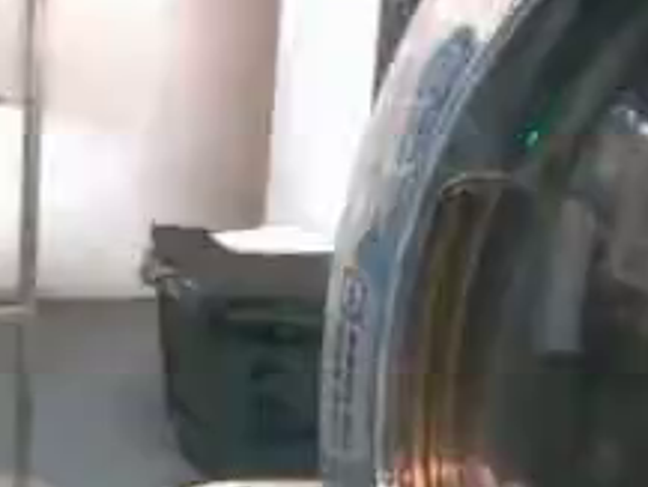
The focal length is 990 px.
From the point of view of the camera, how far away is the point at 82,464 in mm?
1924

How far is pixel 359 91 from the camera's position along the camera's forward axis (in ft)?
6.616

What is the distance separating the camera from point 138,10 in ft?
5.354

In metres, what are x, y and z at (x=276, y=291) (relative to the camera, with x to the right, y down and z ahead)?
(-0.079, 0.085, 1.758)

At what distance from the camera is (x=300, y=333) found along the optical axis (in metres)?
1.780

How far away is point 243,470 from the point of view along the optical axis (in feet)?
5.992

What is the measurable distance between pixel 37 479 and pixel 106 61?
75.4 centimetres

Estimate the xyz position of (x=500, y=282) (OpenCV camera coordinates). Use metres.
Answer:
(0.083, 0.018, 0.457)

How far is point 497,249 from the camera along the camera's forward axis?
1.480 feet

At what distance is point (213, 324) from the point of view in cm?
174.7

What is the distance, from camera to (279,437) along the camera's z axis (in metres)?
1.826

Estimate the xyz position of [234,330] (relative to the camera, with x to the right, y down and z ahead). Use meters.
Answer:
(-0.151, 0.153, 1.755)

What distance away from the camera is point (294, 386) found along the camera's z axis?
1.809m
